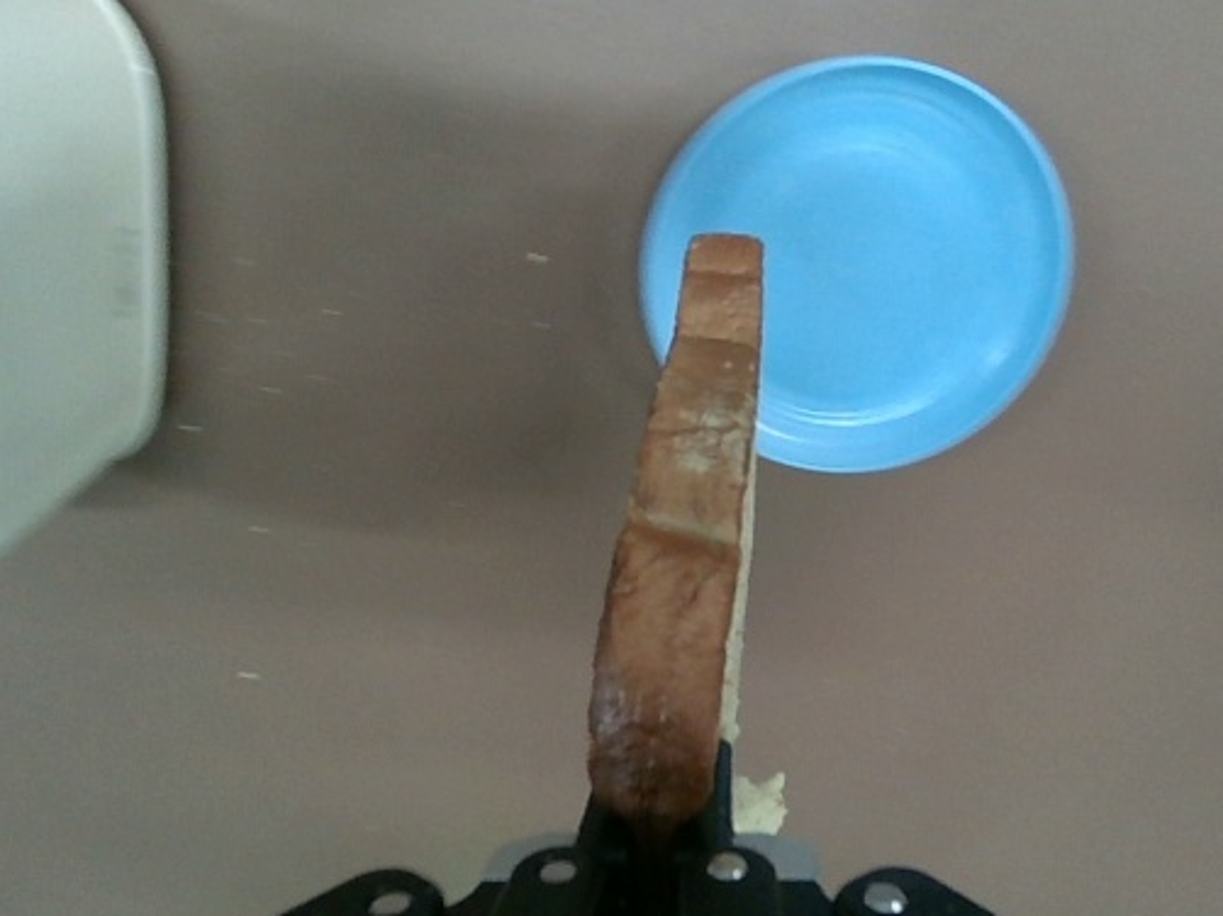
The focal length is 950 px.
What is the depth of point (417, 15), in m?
0.400
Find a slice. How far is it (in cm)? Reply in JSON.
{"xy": [680, 549], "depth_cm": 12.9}
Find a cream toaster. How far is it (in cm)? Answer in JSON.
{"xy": [35, 257], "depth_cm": 33.0}
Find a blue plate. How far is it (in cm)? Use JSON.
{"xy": [890, 257], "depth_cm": 45.5}
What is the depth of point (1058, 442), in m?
0.513
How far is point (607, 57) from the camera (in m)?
0.413
